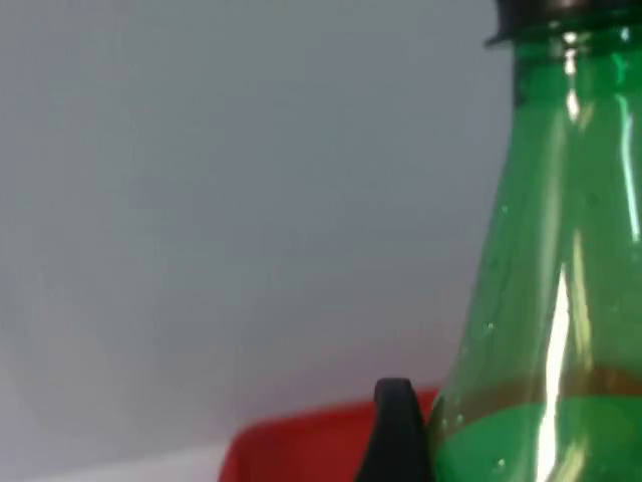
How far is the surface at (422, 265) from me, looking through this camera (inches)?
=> 17.3in
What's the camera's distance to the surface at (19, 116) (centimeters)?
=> 31.1cm
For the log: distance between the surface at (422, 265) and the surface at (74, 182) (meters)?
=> 0.235m
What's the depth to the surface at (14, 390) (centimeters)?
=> 41.7cm
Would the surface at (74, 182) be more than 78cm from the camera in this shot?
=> no
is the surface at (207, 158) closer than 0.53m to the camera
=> yes
